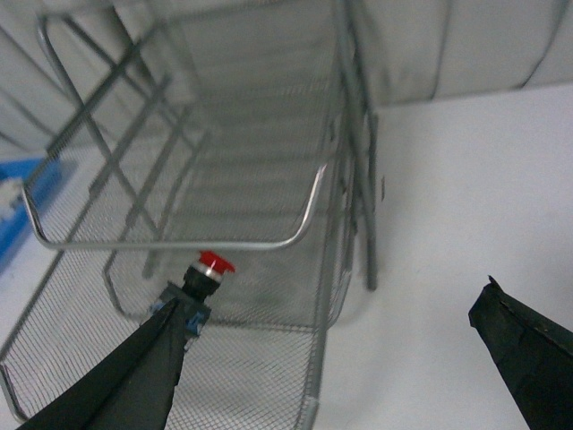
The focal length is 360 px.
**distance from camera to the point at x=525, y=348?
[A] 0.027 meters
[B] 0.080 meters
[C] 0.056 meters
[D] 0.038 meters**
B

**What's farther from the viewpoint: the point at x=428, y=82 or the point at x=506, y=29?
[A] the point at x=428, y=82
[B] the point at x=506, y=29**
A

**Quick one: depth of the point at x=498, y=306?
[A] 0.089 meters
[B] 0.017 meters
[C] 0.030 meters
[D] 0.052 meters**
A

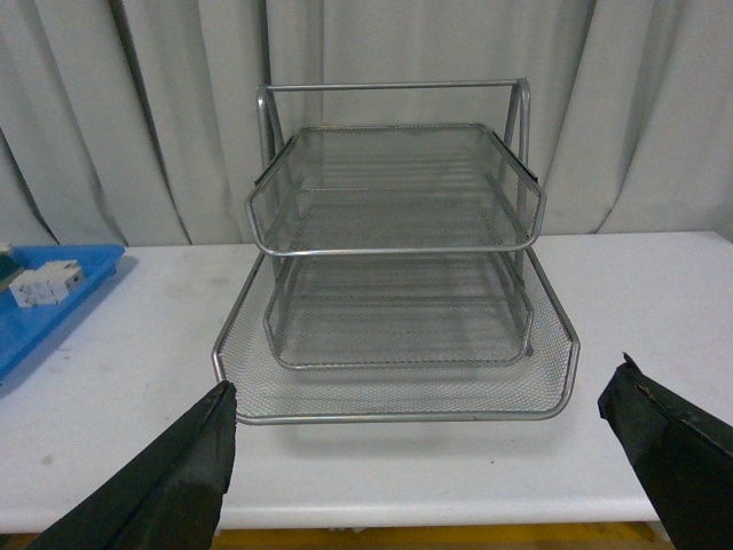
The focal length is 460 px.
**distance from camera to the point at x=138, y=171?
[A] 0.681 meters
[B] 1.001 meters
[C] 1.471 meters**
A

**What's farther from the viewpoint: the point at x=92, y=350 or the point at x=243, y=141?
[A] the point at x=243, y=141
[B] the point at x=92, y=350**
A

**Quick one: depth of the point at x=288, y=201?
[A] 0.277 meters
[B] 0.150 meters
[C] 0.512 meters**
C

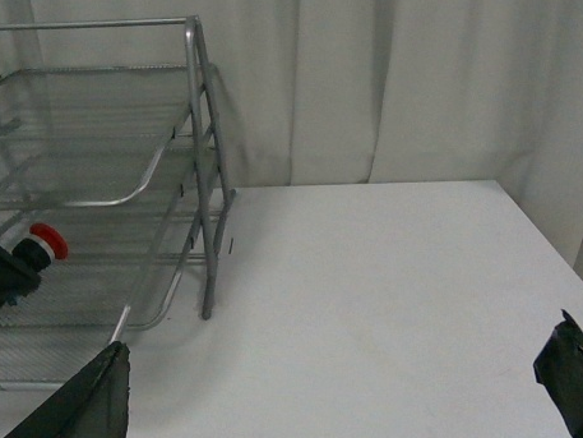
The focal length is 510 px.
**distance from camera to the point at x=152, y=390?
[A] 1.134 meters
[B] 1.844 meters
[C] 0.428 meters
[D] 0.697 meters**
C

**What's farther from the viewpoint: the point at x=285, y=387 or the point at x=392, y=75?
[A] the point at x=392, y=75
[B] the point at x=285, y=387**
A

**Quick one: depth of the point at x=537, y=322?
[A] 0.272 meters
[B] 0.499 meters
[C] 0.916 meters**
B

